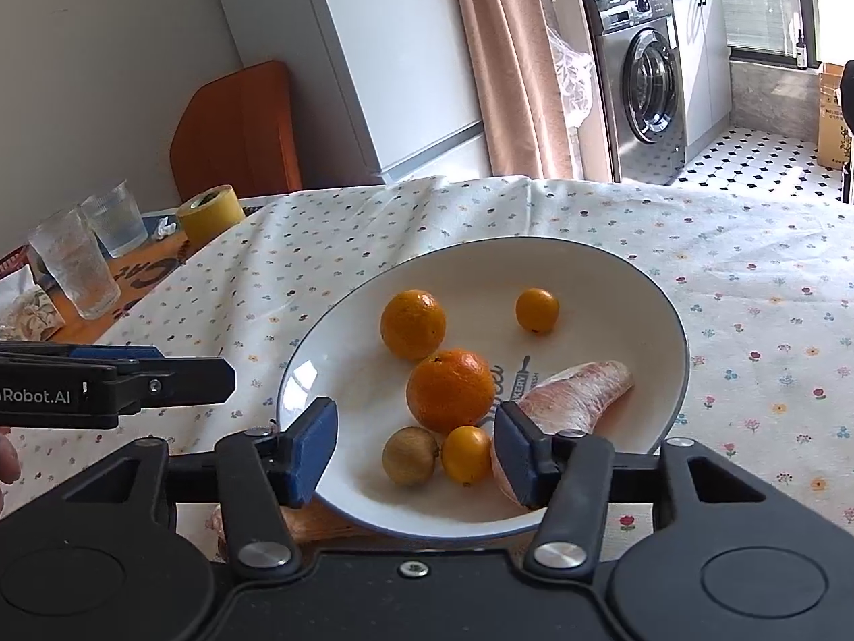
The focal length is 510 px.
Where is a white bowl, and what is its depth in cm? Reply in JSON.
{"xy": [614, 314], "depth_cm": 26.0}
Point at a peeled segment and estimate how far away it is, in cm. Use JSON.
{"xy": [573, 399], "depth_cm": 21.8}
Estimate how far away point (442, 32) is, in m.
1.06
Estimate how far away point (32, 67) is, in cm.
92.7
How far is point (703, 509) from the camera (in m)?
0.06
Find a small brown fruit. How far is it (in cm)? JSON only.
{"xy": [411, 451], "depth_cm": 21.7}
